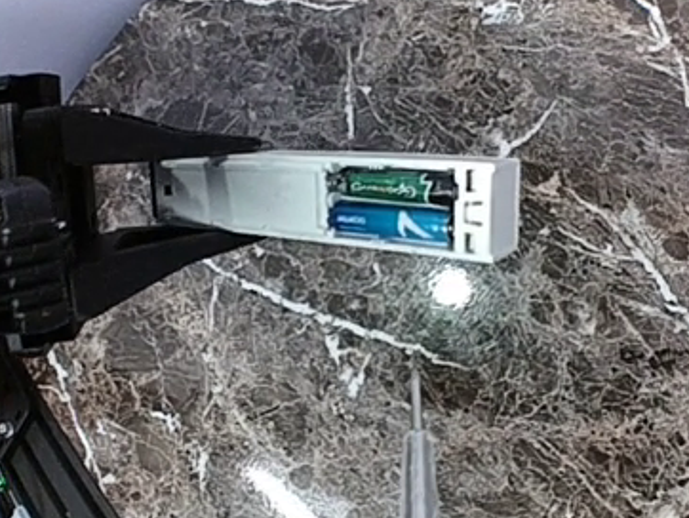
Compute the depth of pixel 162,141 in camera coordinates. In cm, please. approx. 22.3 cm
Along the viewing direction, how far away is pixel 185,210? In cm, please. approx. 25.5 cm
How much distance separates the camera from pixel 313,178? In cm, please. approx. 21.5 cm
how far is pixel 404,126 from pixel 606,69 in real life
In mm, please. approx. 141 mm
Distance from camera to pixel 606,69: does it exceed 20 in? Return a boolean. false
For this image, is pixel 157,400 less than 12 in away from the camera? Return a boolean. false
